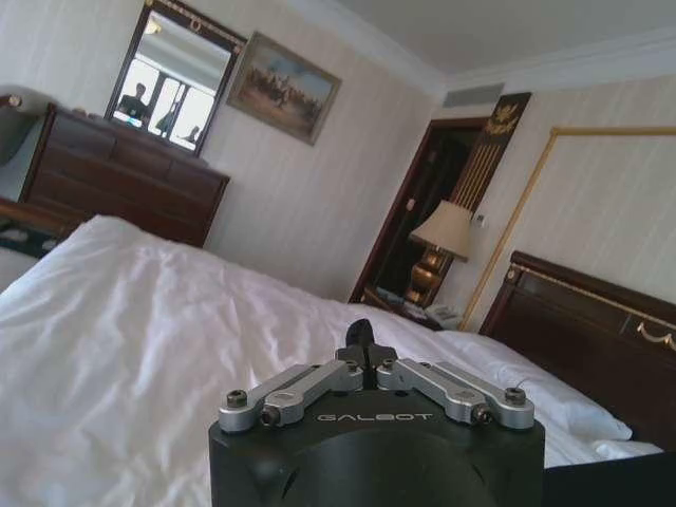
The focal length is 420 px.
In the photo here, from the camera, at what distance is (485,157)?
10.019ft

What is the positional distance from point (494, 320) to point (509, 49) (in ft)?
6.373

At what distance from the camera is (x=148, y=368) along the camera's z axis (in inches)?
28.39

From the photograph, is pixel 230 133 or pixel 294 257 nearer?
pixel 230 133

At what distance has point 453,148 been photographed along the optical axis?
3877 mm

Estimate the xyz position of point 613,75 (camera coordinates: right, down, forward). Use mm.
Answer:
(1551, -1047, 2356)

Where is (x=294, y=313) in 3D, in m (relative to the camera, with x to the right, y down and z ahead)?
(-0.162, 0.189, 1.460)

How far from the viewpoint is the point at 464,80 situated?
364.0cm

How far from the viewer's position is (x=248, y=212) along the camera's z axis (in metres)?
3.619

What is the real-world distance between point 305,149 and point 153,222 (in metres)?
1.427

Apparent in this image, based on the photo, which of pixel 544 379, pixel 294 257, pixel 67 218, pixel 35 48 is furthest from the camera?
pixel 294 257

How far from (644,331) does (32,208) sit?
8.039 ft

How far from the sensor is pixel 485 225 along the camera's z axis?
2849 millimetres

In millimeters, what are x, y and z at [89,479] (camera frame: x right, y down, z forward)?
(-291, 254, 478)

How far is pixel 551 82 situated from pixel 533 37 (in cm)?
31.3

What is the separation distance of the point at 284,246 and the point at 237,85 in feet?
4.604

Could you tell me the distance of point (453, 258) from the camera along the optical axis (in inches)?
118.90

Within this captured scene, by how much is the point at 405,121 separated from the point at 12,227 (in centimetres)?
317.1

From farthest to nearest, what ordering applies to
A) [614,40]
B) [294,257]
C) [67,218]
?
[294,257] → [614,40] → [67,218]

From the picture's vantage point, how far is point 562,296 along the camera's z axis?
84.43 inches

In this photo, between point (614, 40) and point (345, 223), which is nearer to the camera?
point (614, 40)

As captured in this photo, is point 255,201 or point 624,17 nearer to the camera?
point 624,17

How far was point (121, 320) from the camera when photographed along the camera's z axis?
0.842m
